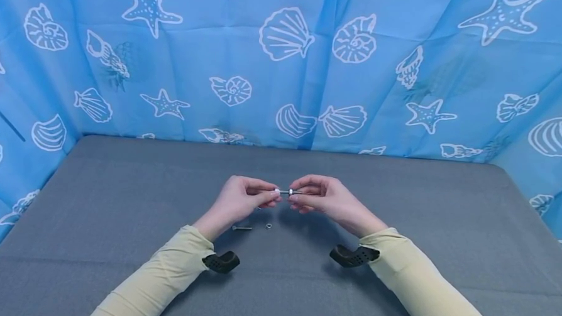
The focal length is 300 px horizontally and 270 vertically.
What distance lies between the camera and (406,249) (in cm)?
41.7

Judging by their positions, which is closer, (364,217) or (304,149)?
(364,217)

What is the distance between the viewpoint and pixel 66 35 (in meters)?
0.54

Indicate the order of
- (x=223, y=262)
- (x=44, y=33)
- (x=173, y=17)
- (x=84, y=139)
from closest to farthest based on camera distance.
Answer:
(x=223, y=262) < (x=173, y=17) < (x=44, y=33) < (x=84, y=139)

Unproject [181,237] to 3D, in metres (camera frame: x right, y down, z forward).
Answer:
(-0.141, 0.126, 0.406)

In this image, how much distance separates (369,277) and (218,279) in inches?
9.73

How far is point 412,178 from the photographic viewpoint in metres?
0.70

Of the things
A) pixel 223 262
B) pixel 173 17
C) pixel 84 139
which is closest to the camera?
pixel 223 262

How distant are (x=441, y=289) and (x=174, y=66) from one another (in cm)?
57.2

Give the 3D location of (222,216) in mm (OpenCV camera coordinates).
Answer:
(-87, 97, 429)

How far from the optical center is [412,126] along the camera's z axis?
0.67 m

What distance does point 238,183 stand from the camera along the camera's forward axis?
0.47 metres

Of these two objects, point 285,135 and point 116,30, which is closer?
point 116,30

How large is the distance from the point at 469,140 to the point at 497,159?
11.9cm

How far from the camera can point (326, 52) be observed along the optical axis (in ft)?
1.71

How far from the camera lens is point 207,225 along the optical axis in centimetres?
41.6

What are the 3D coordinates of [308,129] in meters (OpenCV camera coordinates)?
(0.059, -0.068, 0.668)

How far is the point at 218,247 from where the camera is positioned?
1.678 feet

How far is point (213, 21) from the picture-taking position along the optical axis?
0.50m

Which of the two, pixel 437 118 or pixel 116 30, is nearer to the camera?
pixel 116 30

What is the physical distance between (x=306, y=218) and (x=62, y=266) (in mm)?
439

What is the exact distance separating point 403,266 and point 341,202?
12.2 centimetres

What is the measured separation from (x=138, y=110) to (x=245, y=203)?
15.07 inches
